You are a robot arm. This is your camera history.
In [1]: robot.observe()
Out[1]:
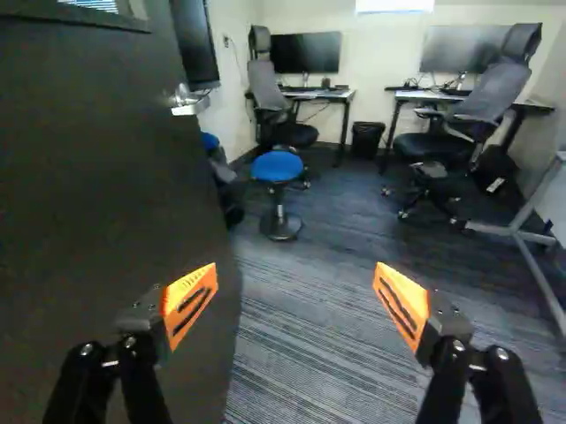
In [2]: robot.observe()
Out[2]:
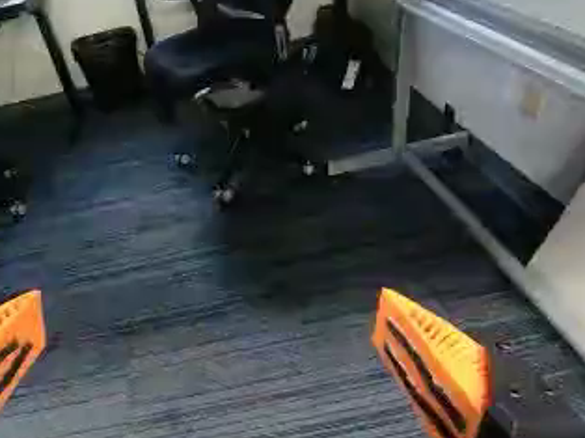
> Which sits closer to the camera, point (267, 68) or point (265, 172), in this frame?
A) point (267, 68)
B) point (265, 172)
A
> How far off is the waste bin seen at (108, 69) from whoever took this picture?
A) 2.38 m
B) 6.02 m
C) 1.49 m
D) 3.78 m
A
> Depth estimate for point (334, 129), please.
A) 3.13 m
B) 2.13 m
B
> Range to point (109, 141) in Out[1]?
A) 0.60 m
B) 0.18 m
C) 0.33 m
C
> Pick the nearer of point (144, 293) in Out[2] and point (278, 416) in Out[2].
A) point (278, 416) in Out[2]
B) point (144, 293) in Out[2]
A
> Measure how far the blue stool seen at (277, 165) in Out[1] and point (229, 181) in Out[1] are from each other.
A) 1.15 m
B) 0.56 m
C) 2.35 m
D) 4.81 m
A
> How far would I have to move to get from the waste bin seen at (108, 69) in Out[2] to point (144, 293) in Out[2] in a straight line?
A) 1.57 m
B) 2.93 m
A
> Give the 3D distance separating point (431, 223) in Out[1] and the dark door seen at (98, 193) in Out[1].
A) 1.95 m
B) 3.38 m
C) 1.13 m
A
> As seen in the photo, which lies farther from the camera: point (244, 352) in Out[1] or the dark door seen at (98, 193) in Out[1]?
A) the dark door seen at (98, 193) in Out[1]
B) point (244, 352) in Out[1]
B
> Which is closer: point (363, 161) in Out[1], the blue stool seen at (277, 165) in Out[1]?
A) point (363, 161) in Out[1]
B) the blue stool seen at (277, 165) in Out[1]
B
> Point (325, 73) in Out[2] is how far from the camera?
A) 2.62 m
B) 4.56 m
A
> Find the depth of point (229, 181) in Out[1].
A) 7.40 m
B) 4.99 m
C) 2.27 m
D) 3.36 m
C
